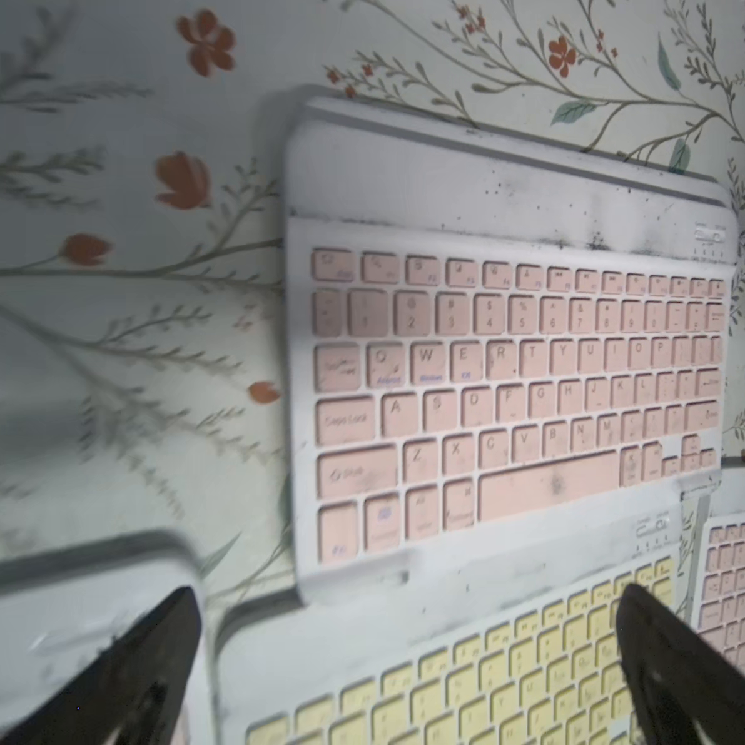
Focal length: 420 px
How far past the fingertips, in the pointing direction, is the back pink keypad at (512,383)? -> roughly 9.5 centimeters
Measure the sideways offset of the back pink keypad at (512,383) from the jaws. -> right: 4.6 centimeters
